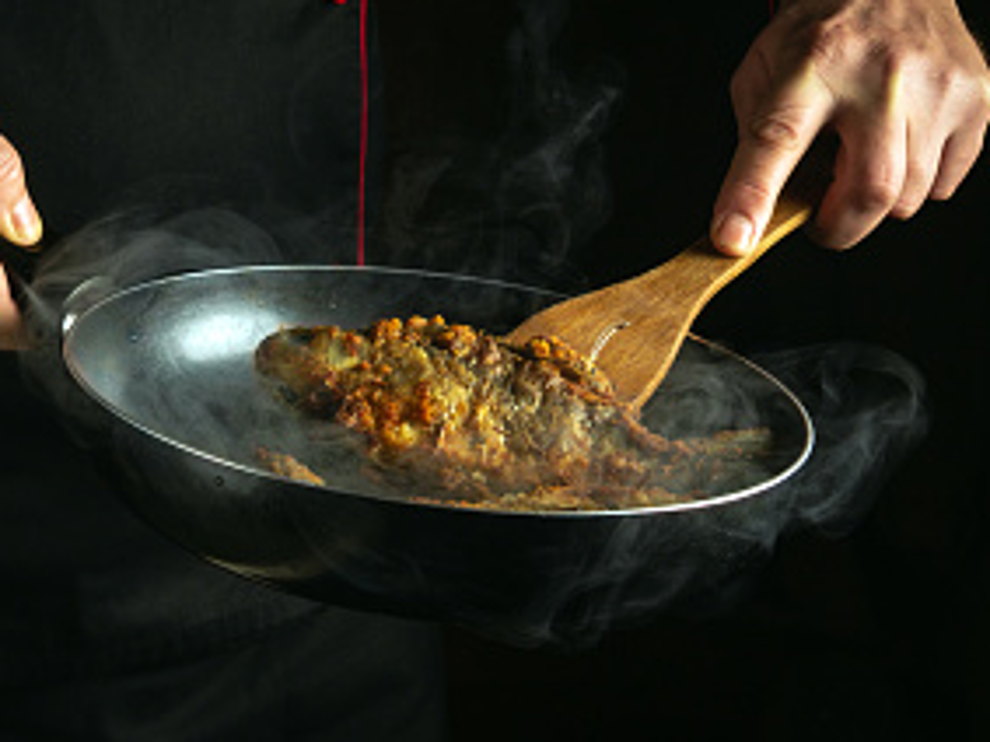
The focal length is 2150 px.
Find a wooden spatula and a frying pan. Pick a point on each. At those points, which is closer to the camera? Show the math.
Wooden spatula: pixel (655, 306), depth ≈ 83.7 cm
Frying pan: pixel (362, 533), depth ≈ 64.7 cm
Depths: 64.7 < 83.7
Closer to the camera: frying pan
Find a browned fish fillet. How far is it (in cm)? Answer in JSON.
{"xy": [488, 418], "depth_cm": 80.1}
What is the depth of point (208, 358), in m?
0.845
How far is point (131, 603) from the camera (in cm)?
90.8
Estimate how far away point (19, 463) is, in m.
0.899
